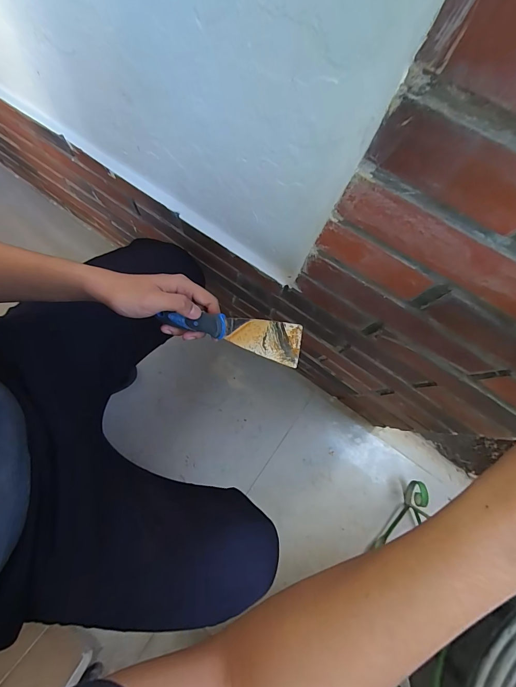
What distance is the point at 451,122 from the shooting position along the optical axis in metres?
0.185

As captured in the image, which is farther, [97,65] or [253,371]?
[253,371]

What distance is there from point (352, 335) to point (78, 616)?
571 millimetres

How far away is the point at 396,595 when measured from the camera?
0.756ft

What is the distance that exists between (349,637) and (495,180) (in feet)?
1.019

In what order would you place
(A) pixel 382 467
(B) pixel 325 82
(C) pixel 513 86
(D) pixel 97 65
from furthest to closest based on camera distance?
(A) pixel 382 467 > (D) pixel 97 65 > (B) pixel 325 82 > (C) pixel 513 86

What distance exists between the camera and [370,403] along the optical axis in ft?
2.418

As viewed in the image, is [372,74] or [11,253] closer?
[372,74]

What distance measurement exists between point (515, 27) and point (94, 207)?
0.813 meters

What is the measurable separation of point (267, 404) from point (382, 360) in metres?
0.417

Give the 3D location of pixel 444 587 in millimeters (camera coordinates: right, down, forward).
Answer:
(116, 153, 219)

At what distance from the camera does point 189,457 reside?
0.831 m

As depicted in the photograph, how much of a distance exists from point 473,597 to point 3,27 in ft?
2.504

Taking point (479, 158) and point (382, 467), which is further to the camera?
point (382, 467)

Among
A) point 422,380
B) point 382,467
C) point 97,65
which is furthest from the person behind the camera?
point 382,467

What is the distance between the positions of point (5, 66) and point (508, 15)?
0.673 meters

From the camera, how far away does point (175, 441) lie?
842 millimetres

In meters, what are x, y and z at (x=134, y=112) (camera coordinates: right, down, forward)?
(-0.154, -0.287, 0.383)

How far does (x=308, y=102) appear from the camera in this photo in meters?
0.237

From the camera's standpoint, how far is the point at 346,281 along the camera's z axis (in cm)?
38.3

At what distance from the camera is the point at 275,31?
212 mm

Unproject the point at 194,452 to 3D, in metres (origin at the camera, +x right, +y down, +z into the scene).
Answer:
(-0.169, 0.280, 0.837)

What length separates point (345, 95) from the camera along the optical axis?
221mm
